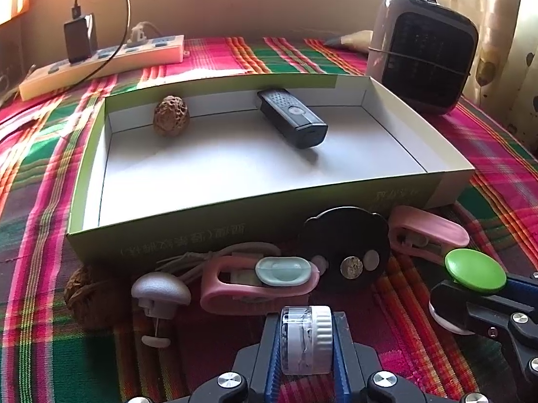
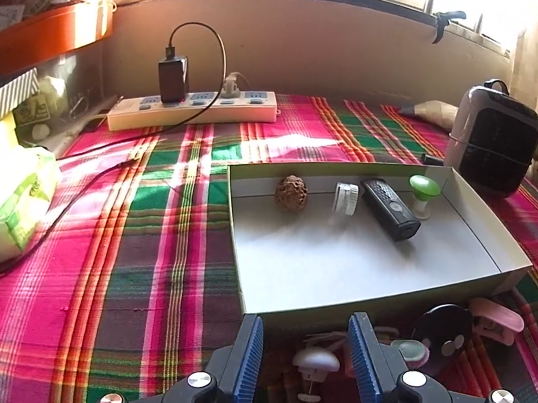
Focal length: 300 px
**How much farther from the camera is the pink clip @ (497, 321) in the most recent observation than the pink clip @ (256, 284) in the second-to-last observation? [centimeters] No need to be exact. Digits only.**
6

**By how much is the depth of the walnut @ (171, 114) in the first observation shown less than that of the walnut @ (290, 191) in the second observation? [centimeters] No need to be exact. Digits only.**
6

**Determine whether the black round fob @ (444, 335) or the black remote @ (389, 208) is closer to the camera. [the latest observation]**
black round fob

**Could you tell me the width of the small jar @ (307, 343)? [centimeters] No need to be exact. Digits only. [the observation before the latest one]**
2

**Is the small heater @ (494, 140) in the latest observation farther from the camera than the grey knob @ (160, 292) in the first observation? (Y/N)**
Y

